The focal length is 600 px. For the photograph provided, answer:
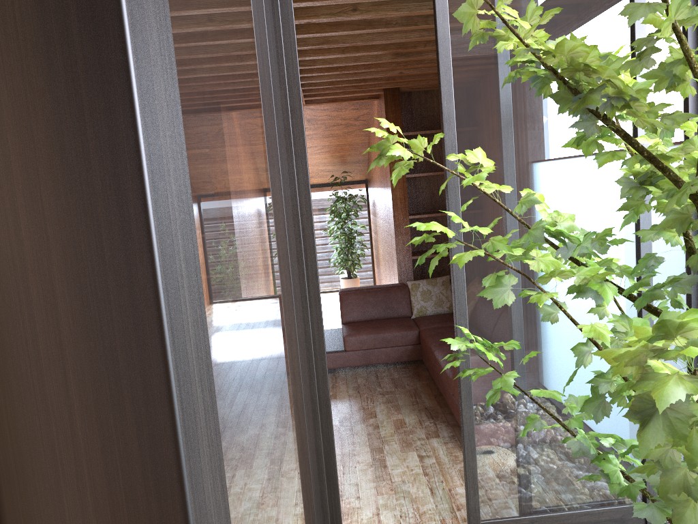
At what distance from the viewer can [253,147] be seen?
1.12m

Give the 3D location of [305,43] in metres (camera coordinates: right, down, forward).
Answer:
(-0.31, -1.28, 3.49)

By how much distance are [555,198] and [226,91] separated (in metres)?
1.70

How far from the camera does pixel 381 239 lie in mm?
7078

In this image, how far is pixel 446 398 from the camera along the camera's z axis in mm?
3866

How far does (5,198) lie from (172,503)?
0.11 m

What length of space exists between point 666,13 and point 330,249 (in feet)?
24.8

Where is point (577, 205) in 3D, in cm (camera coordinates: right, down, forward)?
(82, -23, 228)

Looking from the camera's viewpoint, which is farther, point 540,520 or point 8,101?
point 540,520

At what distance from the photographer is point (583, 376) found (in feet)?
7.77

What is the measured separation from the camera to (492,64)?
220 cm

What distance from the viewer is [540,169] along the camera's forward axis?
2.26m

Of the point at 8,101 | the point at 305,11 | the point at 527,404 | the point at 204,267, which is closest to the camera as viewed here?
the point at 8,101

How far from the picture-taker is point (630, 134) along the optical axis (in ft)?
7.41

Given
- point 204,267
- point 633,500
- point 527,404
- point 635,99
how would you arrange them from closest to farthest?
point 204,267, point 635,99, point 633,500, point 527,404

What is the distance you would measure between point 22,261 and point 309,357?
2.07m

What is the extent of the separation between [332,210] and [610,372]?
662 cm

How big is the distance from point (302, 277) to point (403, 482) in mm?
1390

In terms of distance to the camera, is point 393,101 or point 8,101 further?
point 393,101

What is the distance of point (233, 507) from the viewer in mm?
625

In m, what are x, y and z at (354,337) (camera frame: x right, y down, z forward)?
(-0.04, 0.57, 4.83)

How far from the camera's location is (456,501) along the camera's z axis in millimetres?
2782

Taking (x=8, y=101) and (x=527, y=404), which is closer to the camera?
(x=8, y=101)
